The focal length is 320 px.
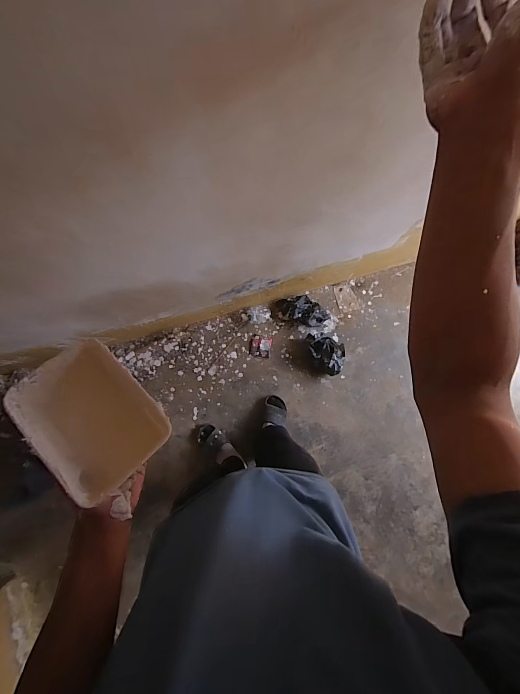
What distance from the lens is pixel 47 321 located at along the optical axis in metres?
0.935

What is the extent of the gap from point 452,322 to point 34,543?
160.4cm

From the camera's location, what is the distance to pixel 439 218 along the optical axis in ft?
0.961

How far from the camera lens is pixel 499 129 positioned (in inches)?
9.59

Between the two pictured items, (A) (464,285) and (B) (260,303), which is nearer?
(A) (464,285)

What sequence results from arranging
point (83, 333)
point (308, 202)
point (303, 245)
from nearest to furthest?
point (308, 202), point (303, 245), point (83, 333)

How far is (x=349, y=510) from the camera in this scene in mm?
1344

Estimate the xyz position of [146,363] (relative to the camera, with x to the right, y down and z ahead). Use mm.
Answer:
(-468, 69, 1324)

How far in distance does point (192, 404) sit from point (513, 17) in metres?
1.279

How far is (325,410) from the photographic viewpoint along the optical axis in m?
1.389

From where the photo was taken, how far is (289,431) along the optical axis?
1358mm

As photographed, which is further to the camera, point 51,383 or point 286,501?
point 286,501

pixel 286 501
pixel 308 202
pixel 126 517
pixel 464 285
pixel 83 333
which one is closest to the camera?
pixel 464 285

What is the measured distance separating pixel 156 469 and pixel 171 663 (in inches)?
47.88

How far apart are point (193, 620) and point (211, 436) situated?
40.46 inches

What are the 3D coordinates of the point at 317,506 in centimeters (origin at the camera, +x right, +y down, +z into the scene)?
(9.1, 25.1, 50.6)

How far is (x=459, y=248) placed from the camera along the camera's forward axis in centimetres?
28.7

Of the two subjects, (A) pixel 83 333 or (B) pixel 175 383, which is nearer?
(A) pixel 83 333

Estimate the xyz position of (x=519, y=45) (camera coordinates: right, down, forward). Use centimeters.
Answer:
(18.2, -21.1, 22.5)

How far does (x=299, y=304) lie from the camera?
134.7 cm

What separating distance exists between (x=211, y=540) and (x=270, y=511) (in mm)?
109

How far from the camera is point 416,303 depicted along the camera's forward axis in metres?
0.331

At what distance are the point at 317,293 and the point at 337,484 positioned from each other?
82.2 centimetres
